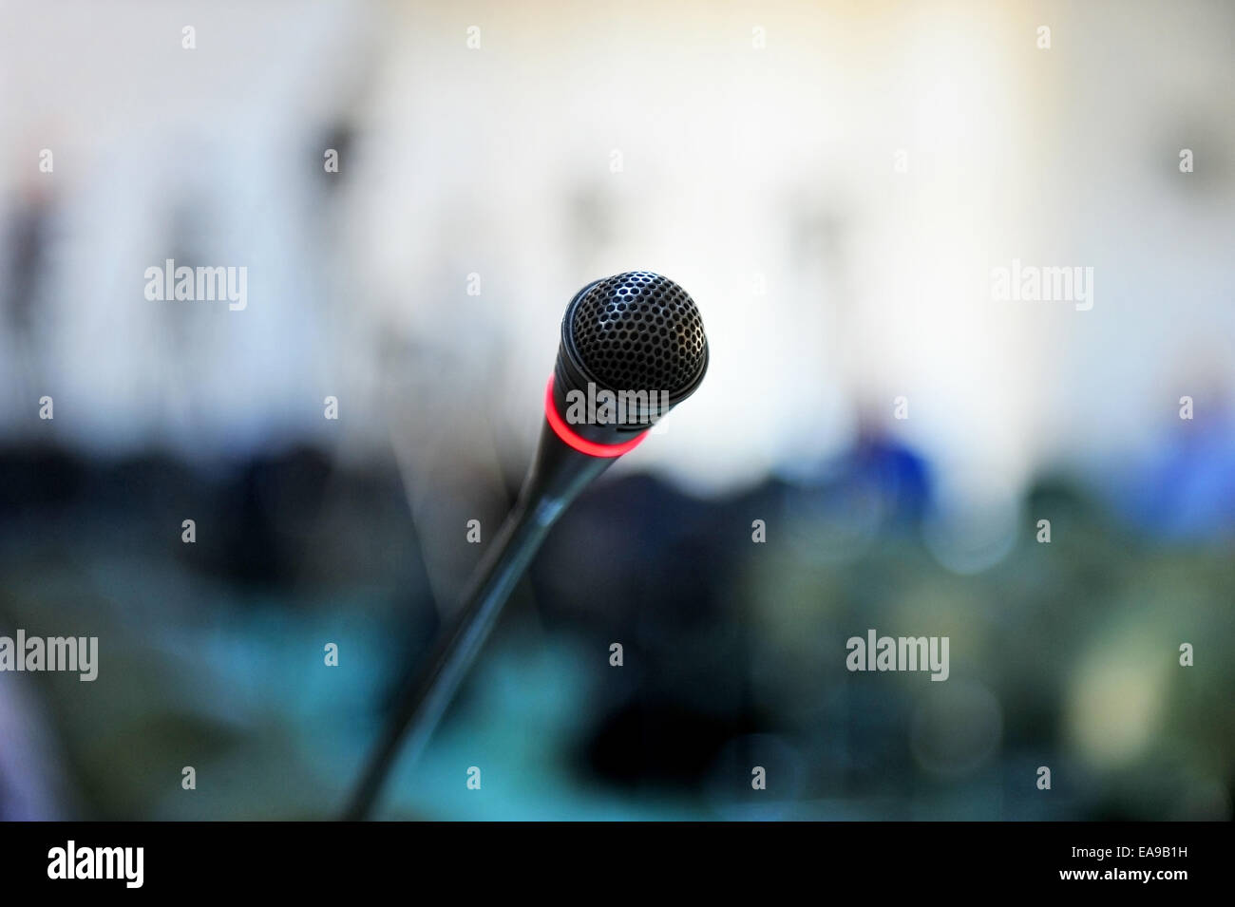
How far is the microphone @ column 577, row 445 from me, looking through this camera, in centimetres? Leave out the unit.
21.9
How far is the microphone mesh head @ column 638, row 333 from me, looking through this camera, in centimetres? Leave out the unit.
19.7
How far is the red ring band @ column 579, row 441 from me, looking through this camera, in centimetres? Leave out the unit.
21.7
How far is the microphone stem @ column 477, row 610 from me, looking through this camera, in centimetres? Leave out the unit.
25.9
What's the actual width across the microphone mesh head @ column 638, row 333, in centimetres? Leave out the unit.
2.8
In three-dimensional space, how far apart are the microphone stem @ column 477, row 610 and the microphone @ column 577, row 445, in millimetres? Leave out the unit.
64
